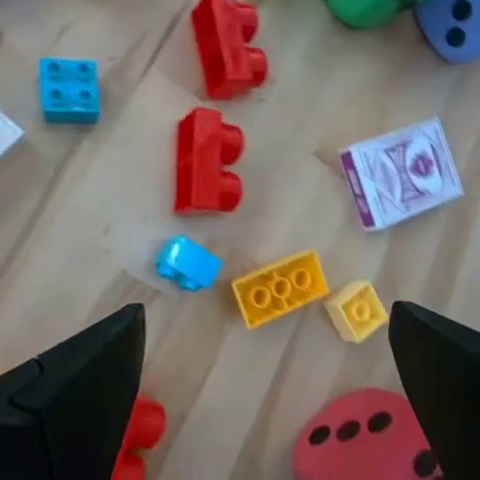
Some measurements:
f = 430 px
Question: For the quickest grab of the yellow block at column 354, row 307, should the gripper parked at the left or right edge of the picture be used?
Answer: right

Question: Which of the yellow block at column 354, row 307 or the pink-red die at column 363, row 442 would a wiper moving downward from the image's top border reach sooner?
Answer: the yellow block

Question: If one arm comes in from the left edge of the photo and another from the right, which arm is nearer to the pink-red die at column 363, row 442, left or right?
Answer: right

